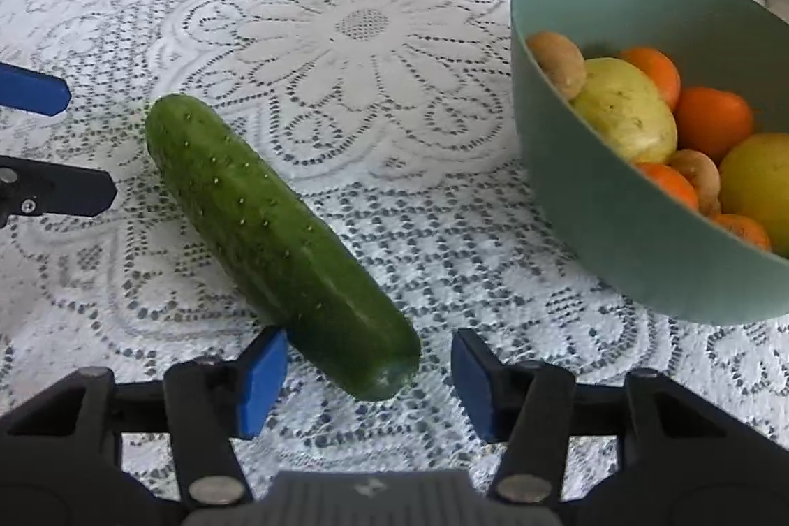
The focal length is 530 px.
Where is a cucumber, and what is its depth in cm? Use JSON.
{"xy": [279, 244], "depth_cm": 15.1}
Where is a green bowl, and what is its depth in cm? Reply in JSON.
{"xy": [646, 248], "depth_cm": 14.6}
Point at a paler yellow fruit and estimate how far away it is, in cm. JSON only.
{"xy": [625, 112], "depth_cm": 18.0}
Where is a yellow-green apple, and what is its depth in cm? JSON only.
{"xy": [778, 195], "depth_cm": 17.0}
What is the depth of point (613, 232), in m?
0.155
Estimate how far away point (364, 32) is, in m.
0.302
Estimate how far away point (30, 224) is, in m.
0.213
